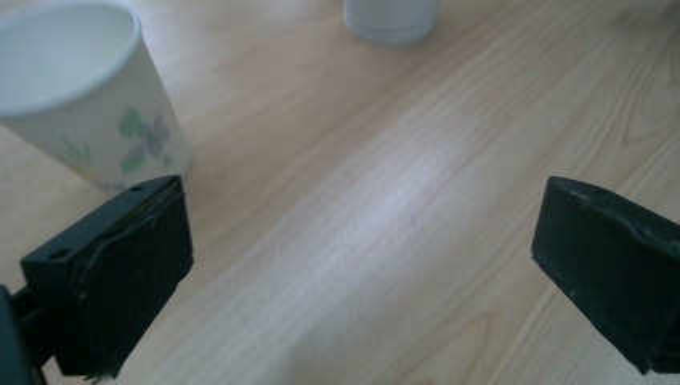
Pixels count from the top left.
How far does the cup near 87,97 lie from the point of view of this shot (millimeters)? 128
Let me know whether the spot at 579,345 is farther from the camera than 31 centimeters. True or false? False.
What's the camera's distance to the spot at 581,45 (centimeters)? 25.3
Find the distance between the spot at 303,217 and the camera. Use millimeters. 183
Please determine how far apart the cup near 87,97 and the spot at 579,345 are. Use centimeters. 22.0
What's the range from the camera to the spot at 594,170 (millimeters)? 193
